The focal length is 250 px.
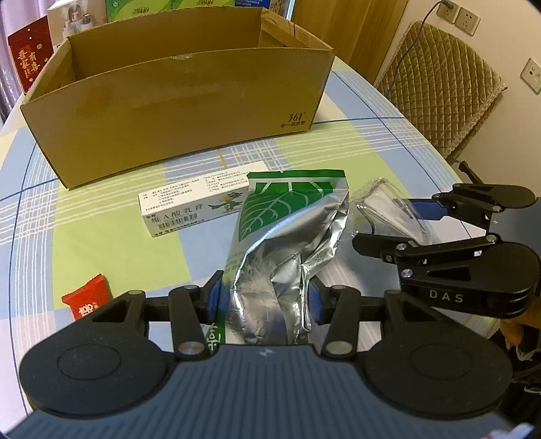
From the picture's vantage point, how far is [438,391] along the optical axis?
0.119ft

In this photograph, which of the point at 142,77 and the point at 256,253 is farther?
the point at 142,77

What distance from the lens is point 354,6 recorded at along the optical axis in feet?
1.903

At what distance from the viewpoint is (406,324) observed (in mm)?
65

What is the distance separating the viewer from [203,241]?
0.747 ft

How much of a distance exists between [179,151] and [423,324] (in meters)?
0.277

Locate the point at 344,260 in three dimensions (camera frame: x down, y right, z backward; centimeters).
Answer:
(4.4, 7.6, -23.6)

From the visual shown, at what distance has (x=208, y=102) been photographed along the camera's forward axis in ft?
0.758

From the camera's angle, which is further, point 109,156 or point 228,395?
point 109,156

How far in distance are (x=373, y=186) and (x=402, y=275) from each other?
9.4 cm

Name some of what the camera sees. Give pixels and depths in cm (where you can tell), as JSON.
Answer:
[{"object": "white medicine carton", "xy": [196, 199], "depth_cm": 20.7}, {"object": "quilted chair", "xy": [439, 80], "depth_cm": 60.6}, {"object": "clear packet", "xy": [388, 206]}, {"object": "open brown cardboard box", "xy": [182, 98], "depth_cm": 21.3}, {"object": "crumpled silver foil pouch", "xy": [280, 243], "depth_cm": 12.7}, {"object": "small red sachet", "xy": [88, 297], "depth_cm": 16.2}]

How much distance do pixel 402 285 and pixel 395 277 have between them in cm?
12.8

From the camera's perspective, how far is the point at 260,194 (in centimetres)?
14.8

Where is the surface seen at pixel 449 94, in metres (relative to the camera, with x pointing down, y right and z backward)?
(-0.394, 0.597, -0.591)

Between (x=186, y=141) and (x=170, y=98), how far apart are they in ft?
0.208

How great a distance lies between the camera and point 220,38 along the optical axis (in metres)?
0.345

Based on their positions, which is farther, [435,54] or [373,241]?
[435,54]

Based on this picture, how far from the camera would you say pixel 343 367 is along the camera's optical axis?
52 millimetres
